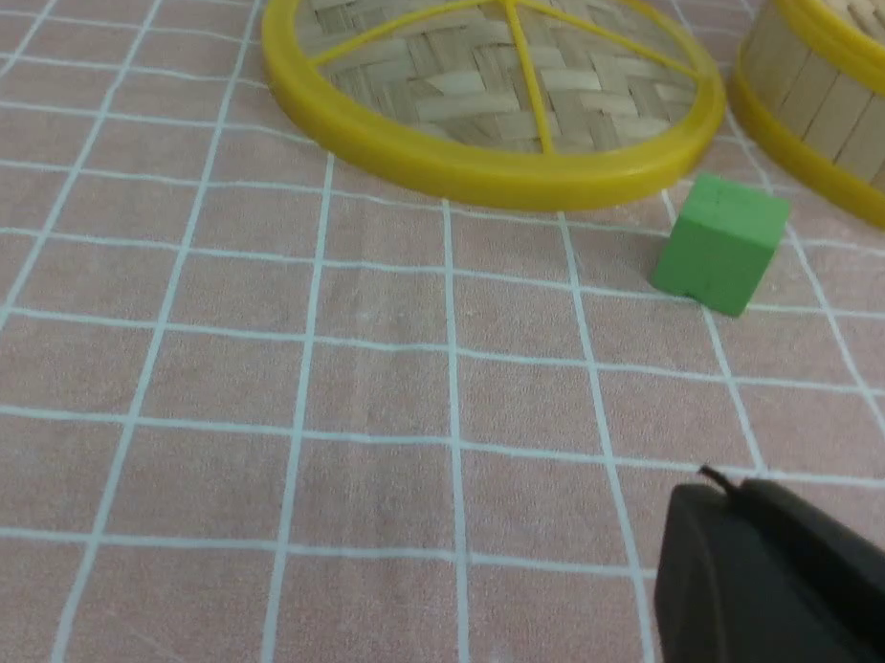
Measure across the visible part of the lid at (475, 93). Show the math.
Real size ≈ 21.5 cm
Edges: (273, 93), (724, 93)
Size in the image = 724 - 273 = 451 px
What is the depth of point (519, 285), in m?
0.321
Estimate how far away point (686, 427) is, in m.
0.281
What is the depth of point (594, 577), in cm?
23.8
